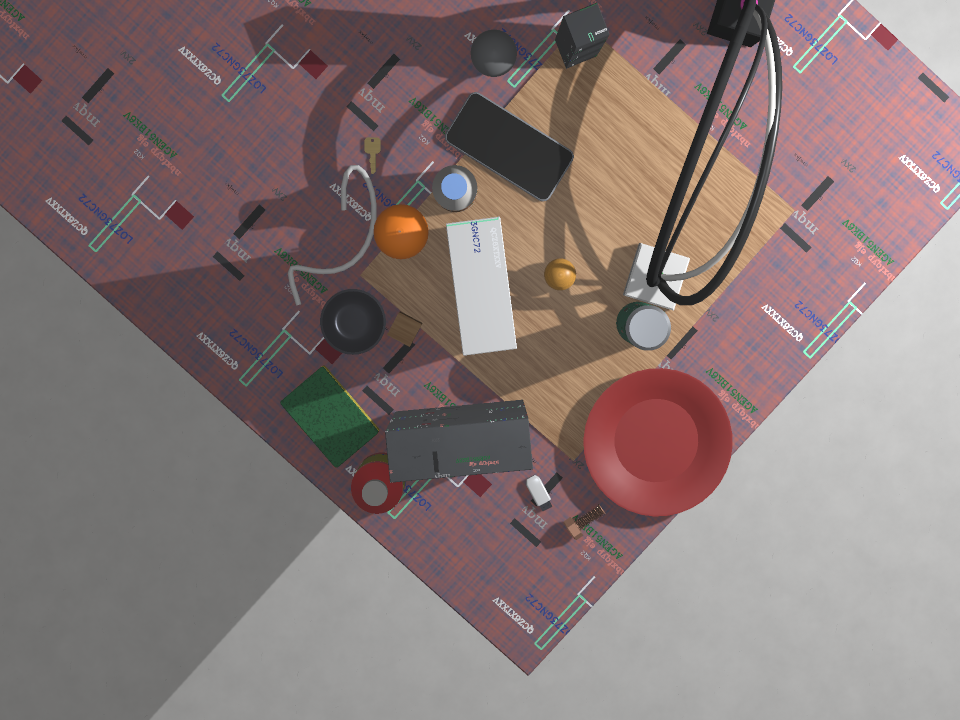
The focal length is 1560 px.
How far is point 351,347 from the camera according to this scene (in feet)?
6.370

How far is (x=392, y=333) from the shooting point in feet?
6.287

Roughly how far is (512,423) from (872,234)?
546mm

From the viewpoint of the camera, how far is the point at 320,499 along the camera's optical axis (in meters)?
2.865

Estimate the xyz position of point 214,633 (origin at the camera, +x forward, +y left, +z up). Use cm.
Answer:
(288.2, 49.1, -50.6)

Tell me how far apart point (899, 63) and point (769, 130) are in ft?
0.909

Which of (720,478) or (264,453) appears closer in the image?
(720,478)

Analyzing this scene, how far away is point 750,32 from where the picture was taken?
6.019 ft

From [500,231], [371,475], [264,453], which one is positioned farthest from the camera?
[264,453]

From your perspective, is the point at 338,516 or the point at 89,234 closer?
the point at 89,234

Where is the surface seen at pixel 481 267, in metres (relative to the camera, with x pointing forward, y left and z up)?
(1.730, -0.002, 0.103)

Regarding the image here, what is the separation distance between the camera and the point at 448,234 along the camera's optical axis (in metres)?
1.727

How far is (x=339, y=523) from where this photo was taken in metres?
2.868

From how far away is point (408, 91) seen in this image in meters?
1.930

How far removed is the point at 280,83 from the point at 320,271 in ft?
0.779

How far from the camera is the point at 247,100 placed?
1.931 metres

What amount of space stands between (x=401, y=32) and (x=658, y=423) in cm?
58.1
